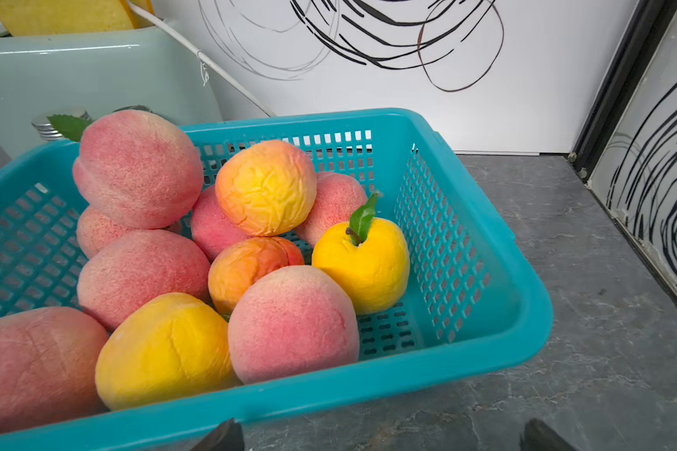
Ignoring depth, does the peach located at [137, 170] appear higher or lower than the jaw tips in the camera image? higher
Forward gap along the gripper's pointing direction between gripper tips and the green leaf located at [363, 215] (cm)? about 14.7 centimetres
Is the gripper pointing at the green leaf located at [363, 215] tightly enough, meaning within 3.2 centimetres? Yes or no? yes
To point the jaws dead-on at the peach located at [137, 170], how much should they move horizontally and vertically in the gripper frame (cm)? 16.9 centimetres left, 3.8 centimetres up
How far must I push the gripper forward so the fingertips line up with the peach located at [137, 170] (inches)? about 5.2 inches
